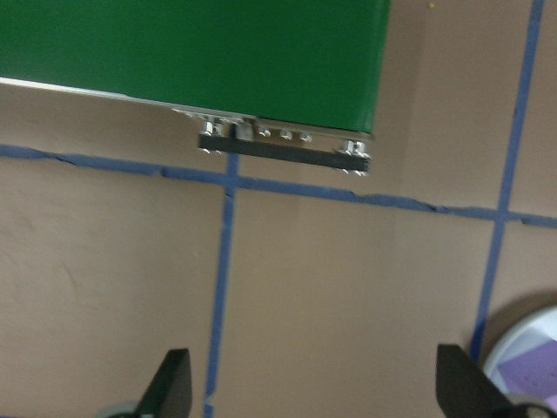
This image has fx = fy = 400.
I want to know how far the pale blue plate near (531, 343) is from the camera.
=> Around 0.378 m.
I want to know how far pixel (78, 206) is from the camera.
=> Around 0.343 m.
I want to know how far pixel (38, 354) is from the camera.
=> Around 0.361 m.
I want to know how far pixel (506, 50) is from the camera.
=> Around 0.341 m.
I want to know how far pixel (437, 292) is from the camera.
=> Around 0.372 m.
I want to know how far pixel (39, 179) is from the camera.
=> Around 0.337 m.
